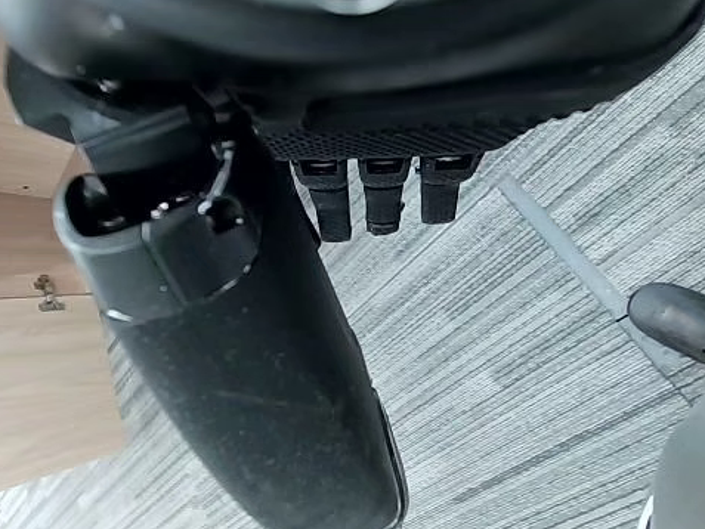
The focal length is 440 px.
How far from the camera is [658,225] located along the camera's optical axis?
1.716 ft

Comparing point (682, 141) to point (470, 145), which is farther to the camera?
point (682, 141)

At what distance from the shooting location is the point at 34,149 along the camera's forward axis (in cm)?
101.9

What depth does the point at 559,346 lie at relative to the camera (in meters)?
0.578

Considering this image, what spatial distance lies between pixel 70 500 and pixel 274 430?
5.167 feet

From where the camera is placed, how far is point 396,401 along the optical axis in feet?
2.297

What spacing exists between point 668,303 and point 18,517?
1.938 m

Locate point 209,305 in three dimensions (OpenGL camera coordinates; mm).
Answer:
(-19, -5, -59)

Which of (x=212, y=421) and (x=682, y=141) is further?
(x=682, y=141)

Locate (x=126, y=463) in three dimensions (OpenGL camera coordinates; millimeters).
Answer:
(-573, -502, -1100)

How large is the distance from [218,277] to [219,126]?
0.022m

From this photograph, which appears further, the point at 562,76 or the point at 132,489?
the point at 132,489

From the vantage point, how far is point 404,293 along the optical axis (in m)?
0.694

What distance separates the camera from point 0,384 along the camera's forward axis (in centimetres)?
93.2

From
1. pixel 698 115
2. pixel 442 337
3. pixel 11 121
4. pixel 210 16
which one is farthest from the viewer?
pixel 11 121

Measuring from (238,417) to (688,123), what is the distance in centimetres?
60.9

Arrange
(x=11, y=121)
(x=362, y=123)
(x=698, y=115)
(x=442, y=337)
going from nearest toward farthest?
(x=362, y=123) < (x=698, y=115) < (x=442, y=337) < (x=11, y=121)

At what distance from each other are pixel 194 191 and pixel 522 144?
2.007 feet

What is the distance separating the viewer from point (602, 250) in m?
0.554

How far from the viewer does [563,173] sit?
578 mm

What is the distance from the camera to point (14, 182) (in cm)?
105.0

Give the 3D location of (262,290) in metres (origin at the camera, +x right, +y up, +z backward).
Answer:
(-0.013, -0.004, -0.063)

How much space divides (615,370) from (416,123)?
0.582 m
